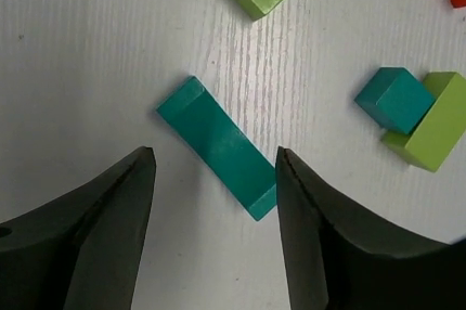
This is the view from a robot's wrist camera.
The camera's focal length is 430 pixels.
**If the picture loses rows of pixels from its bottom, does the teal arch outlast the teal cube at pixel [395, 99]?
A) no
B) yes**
A)

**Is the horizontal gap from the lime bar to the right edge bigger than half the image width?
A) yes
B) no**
B)

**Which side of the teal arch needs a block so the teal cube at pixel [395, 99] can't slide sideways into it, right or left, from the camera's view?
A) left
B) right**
B)

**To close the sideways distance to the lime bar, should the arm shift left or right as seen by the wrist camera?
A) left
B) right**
B)

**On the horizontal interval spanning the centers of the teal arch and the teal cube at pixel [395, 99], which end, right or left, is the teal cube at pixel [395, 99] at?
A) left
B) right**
B)

